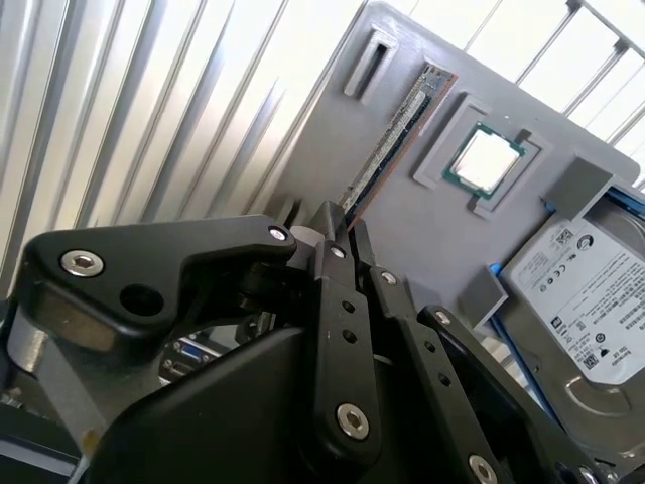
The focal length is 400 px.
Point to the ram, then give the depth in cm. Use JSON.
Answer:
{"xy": [393, 136], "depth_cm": 13.9}

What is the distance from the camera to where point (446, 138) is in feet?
0.776

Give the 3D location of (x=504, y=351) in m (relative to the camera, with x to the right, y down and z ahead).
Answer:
(0.154, 0.092, 0.332)

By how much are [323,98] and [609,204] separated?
177 millimetres

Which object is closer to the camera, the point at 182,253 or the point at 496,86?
the point at 182,253

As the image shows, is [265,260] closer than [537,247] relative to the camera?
Yes

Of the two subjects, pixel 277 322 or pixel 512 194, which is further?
pixel 512 194

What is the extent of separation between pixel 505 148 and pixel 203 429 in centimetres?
23.6

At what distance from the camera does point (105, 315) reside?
0.061 m

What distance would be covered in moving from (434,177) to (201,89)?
154 mm

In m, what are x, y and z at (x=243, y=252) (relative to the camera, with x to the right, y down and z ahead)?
(-0.019, 0.003, 0.098)

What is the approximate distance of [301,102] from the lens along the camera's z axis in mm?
244

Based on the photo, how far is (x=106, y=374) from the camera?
63 mm

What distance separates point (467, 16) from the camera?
0.221 meters

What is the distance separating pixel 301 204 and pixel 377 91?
0.086m

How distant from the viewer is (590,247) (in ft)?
0.738

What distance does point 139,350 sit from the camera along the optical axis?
0.064m

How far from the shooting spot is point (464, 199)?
26.4 cm

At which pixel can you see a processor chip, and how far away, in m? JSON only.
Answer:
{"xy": [486, 160], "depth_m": 0.241}

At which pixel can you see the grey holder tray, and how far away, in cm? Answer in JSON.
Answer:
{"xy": [403, 243], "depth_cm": 28.1}
